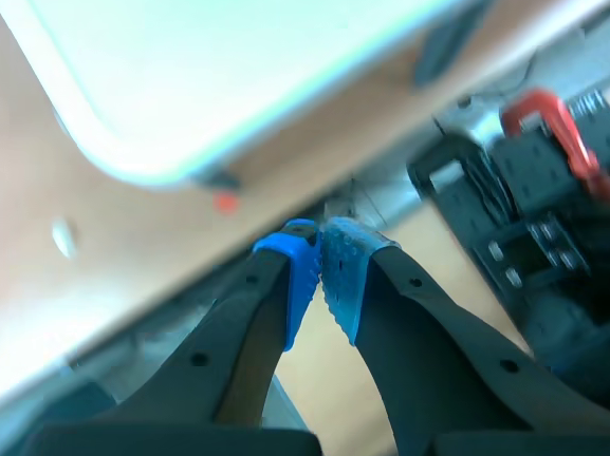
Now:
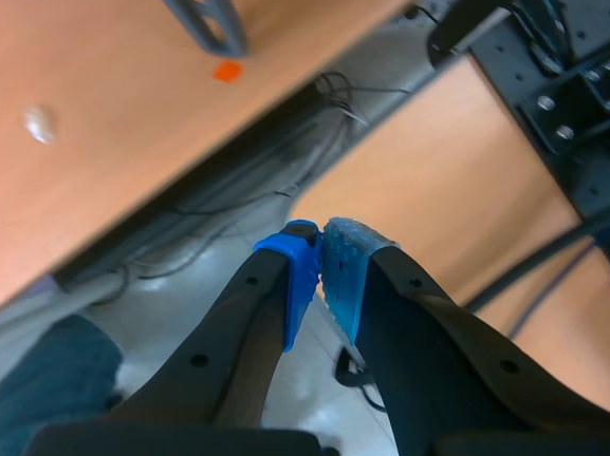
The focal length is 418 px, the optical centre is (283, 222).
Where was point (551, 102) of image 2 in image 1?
[499, 251]
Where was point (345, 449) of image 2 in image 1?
out of view
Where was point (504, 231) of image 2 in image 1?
hidden
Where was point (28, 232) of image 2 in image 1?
[45, 329]
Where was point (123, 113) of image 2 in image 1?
[134, 232]
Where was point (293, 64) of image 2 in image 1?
[280, 200]
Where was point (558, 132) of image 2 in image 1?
[508, 276]
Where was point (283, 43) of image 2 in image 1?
[272, 182]
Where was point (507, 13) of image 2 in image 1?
[463, 169]
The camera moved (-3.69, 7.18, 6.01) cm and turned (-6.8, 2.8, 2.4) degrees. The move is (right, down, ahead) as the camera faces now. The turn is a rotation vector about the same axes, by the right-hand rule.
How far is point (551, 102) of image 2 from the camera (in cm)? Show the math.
Same point in image 1: (499, 251)
Lens distortion: small
With the camera's turn undone = (499, 251) rotated by (6.8, -2.8, -2.4) degrees = (474, 193)
Parallax in y = 193 - 102 = 91 px
Pixels from centre = 193 - 222 = -29 px
Depth = (focal length * move down - pixels from centre * move ahead) / parallax = (418 * 7.18 - (-29) * 6.01) / 91 = (3001.24 - (-174.29)) / 91 = 3175.53 / 91 = 34.9 cm
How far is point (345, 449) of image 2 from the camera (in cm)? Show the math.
Same point in image 1: out of view, so can't triangulate
Estimated depth ≈ 115.7 cm
